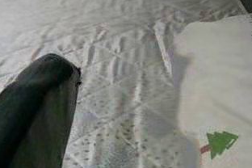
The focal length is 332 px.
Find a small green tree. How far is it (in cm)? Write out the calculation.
Location: (220, 142)
Opposite edges: (207, 147), (237, 136)
Size in the image = sqrt((237 - 207)**2 + (147 - 136)**2) = 32 px
Physical size ~ 4.5 cm
Distance = focal length * physical size / size in the image = 332 * 4.5 / 32 = 46.7 cm
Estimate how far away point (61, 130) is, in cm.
8.8
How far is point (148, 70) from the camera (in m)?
0.808
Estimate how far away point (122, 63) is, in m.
0.833
